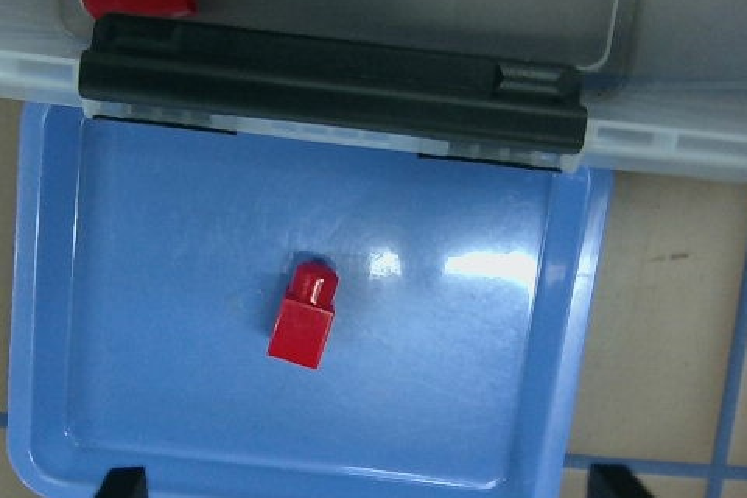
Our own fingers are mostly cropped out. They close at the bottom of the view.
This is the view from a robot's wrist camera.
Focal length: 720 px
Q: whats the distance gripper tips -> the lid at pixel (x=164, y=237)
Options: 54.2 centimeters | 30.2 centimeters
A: 30.2 centimeters
